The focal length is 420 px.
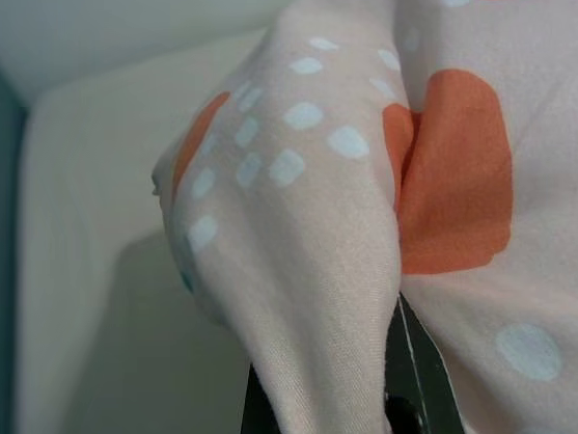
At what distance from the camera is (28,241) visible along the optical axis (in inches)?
19.51

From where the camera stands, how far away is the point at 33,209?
0.529 meters

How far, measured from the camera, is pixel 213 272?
0.078 m

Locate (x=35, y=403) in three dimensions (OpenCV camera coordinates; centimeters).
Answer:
(-21.6, 16.0, 36.8)

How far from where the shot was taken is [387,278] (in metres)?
0.068

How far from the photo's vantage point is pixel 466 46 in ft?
0.353

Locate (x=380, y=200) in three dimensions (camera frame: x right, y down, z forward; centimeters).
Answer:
(1.6, -0.3, 7.6)

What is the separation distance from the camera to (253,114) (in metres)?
0.103

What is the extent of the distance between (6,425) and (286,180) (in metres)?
0.420

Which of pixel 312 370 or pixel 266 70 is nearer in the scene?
pixel 312 370

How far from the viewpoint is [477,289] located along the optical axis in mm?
87

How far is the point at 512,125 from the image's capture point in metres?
0.097

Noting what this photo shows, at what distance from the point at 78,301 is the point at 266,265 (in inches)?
16.51

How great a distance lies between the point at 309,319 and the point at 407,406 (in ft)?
0.066

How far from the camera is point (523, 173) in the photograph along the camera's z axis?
94 mm

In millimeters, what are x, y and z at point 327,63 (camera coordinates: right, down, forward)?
(10, -41, 113)

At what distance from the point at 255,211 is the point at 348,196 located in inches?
0.73

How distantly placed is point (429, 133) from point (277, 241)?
4.9 centimetres

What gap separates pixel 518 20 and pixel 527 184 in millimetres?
46

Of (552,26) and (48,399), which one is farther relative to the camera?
(48,399)

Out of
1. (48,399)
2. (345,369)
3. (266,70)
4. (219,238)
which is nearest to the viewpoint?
(345,369)

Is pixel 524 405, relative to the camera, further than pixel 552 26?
No

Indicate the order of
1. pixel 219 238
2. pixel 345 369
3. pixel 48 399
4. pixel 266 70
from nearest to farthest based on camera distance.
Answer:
pixel 345 369
pixel 219 238
pixel 266 70
pixel 48 399
